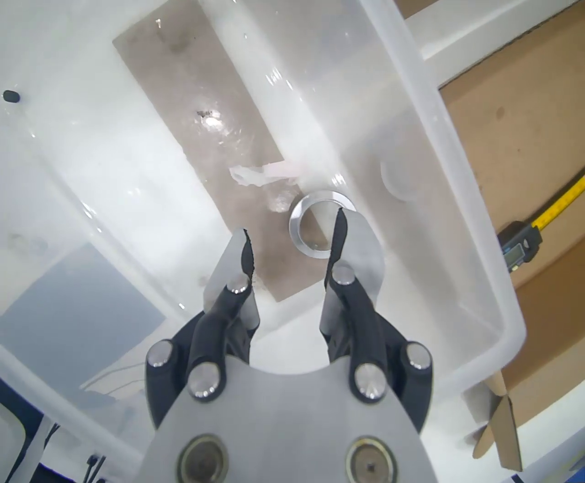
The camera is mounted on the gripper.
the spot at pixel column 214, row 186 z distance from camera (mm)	154
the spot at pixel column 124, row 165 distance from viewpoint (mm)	145
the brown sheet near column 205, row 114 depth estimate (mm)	140
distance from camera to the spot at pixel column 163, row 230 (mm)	160
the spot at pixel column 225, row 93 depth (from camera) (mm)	137
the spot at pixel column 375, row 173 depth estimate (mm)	157
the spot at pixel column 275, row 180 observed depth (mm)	155
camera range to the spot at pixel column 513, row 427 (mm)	153
